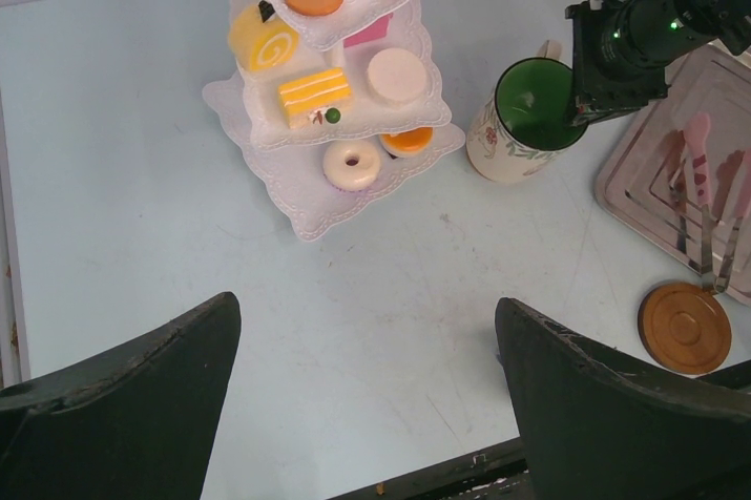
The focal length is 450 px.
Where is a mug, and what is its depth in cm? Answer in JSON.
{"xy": [521, 121], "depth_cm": 45.4}
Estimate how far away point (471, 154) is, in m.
0.56
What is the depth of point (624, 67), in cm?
37.4
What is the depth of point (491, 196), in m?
0.57
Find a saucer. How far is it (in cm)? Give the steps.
Location: (684, 328)
Endpoints: (639, 327), (730, 327)
Span in the image = 730 - 639 = 91 px
Actual span ~ 11.4 cm
Depth = focal length * actual span / span in the image = 450 * 11.4 / 91 = 56.4 cm
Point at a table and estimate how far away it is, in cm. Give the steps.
Location: (366, 305)
Endpoints: (18, 251), (661, 251)
Span in the image = 661 - 18 = 643 px
Actual span ~ 78.0 cm
Depth = focal length * actual span / span in the image = 450 * 78.0 / 643 = 54.6 cm
